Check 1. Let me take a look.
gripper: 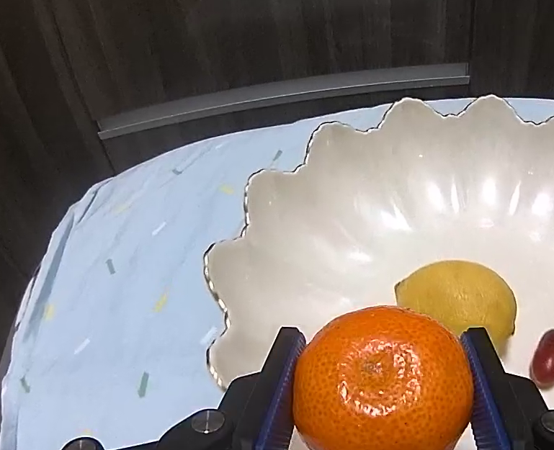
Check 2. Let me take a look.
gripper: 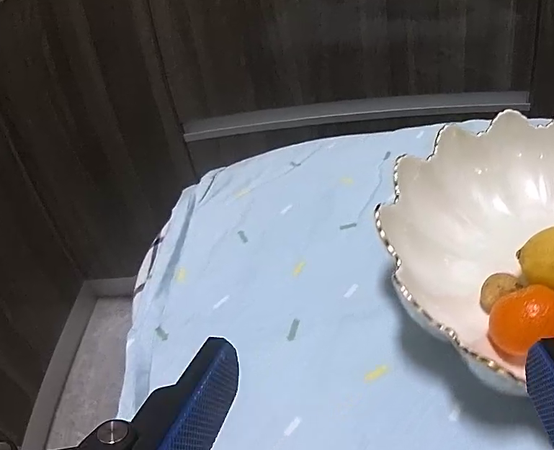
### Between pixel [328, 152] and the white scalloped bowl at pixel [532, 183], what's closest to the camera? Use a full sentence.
Of the two, pixel [328, 152] and the white scalloped bowl at pixel [532, 183], the one nearest the camera is the white scalloped bowl at pixel [532, 183].

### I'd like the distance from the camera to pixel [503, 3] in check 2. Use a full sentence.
Pixel [503, 3] in check 2 is at a depth of 52.4 cm.

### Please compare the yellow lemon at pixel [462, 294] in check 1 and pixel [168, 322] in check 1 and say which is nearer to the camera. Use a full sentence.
Looking at the yellow lemon at pixel [462, 294] in check 1 and pixel [168, 322] in check 1, what sits nearer the lens is the yellow lemon at pixel [462, 294] in check 1.

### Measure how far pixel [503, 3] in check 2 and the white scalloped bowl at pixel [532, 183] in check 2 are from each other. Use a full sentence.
The actual distance between pixel [503, 3] in check 2 and the white scalloped bowl at pixel [532, 183] in check 2 is close to 36.6 cm.

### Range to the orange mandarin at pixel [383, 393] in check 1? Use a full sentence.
As far as I can tell, the orange mandarin at pixel [383, 393] in check 1 is 8.5 cm from the camera.

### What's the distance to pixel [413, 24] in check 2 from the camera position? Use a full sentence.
The distance from the camera to pixel [413, 24] in check 2 is 57.1 cm.

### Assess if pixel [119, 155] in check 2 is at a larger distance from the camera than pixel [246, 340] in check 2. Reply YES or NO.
YES

